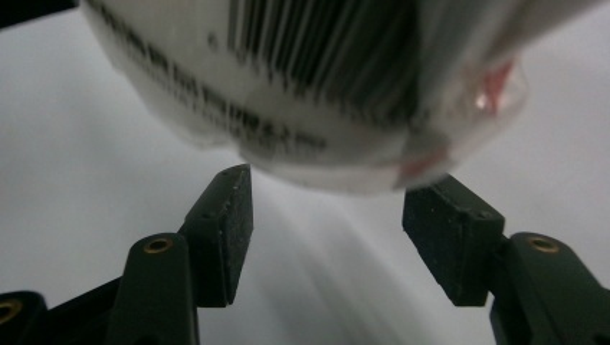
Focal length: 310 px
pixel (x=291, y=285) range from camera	0.125 metres.
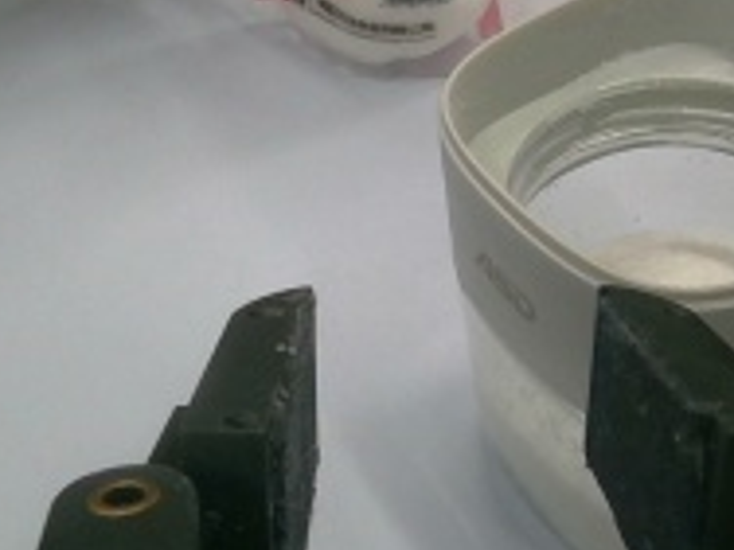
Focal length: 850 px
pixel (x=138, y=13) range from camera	0.395 metres.
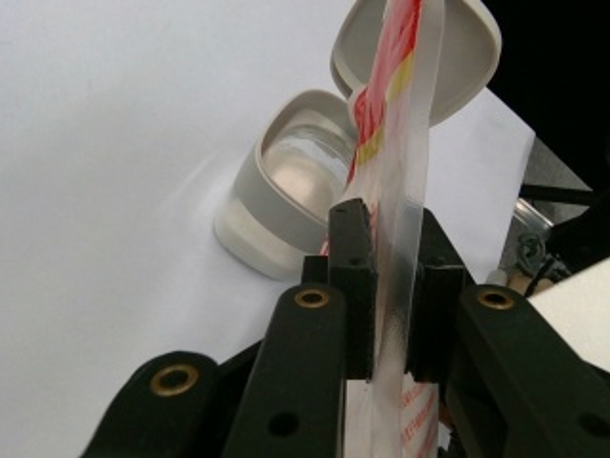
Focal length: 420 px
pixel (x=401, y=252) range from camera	0.085 metres.
